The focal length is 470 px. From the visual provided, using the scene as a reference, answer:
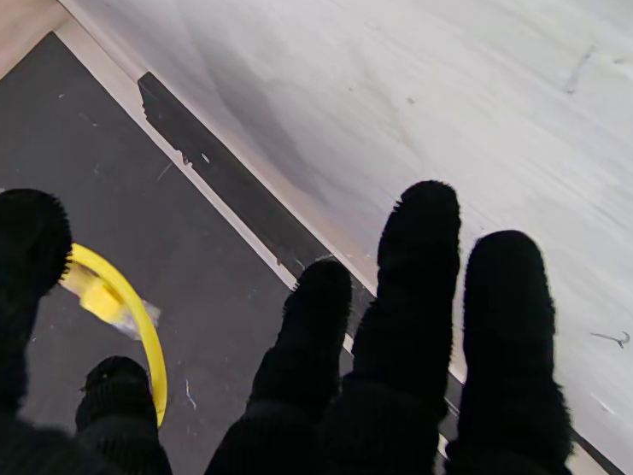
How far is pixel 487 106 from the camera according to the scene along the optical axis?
199 millimetres

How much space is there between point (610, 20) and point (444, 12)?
52mm

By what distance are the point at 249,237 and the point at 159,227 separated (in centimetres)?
10.9

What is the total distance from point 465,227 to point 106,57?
542 millimetres

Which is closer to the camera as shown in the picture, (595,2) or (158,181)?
(595,2)

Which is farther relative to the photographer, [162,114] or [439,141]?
[162,114]

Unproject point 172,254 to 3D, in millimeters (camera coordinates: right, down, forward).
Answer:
(-167, 19, 523)

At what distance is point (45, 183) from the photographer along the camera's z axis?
1.759ft

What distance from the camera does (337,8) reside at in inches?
8.27

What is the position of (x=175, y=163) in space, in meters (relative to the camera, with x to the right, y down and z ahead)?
(-0.175, -0.092, 0.556)

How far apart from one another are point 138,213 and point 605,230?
461mm

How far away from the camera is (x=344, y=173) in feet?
1.15

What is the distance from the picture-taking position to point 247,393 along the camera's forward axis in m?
0.48

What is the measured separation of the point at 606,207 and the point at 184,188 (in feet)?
1.45

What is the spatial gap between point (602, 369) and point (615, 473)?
0.19 metres

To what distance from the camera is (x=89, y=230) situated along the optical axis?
0.52m

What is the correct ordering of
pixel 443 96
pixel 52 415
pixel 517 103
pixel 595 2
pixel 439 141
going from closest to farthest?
1. pixel 595 2
2. pixel 517 103
3. pixel 443 96
4. pixel 439 141
5. pixel 52 415

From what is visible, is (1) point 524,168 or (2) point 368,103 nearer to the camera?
(1) point 524,168

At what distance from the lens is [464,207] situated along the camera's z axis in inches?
10.77

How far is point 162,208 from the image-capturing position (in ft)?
1.77

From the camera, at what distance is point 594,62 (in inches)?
6.07

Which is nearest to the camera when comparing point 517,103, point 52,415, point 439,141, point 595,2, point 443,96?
point 595,2

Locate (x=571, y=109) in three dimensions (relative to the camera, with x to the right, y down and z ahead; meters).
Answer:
(0.084, -0.043, 0.174)
